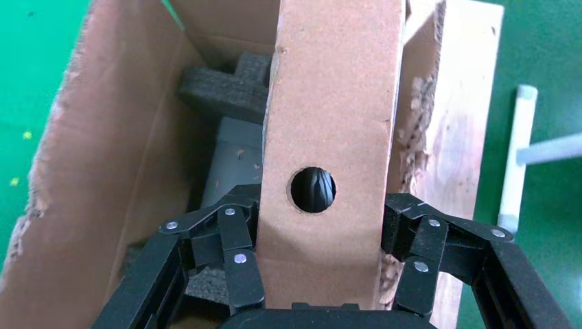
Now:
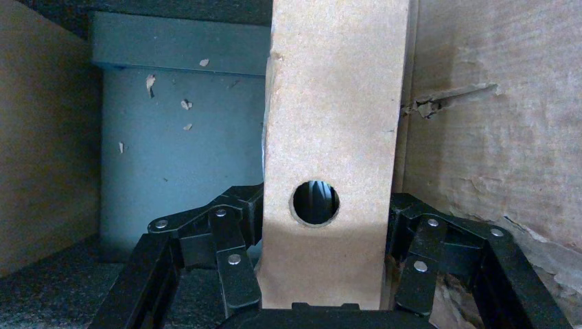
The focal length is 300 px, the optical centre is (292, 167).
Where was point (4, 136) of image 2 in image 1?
[169, 167]
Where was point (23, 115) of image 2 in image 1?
[176, 157]
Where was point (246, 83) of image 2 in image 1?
hidden
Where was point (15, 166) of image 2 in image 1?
[167, 182]
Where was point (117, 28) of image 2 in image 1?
[229, 123]
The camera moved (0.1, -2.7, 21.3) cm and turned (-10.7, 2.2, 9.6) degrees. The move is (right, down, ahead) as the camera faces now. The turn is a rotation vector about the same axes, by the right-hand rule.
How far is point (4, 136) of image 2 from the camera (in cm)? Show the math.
Same point in image 1: (169, 167)
Lens distortion: small
Corrected for the turn = (169, 167) rotated by (10.7, -2.2, -9.6) degrees = (151, 132)
Disparity in x = 151 − 4 = 147 px
Pixels from centre = 151 − 292 = -141 px
Depth = (focal length × move right − pixels from centre × move ahead) ÷ disparity = (300 × 0.1 − (-141) × 21.3) ÷ 147 = (30 − (-3003.3)) ÷ 147 = 3033.3 ÷ 147 = 20.6 cm
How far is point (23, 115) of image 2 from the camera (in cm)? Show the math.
Same point in image 1: (176, 157)
Lens distortion: small
Corrected for the turn = (176, 157) rotated by (10.7, -2.2, -9.6) degrees = (156, 121)
Disparity in x = 156 − 23 = 133 px
Pixels from centre = 156 − 292 = -136 px
Depth = (focal length × move right − pixels from centre × move ahead) ÷ disparity = (300 × 0.1 − (-136) × 21.3) ÷ 133 = (30 − (-2896.8)) ÷ 133 = 2926.8 ÷ 133 = 22.0 cm
